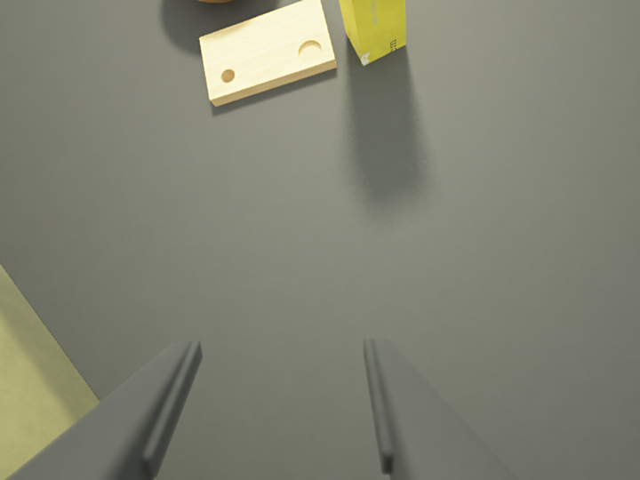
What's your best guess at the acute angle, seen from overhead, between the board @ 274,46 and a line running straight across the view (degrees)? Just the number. 12
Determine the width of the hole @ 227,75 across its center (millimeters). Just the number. 17
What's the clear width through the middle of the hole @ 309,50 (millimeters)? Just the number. 26
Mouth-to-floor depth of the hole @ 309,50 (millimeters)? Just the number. 5
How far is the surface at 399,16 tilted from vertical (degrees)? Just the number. 0
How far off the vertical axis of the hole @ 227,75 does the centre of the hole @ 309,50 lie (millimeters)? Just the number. 95
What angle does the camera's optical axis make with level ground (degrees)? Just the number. 74
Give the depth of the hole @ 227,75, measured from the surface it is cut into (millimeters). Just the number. 13
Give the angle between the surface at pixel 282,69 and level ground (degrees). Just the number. 0
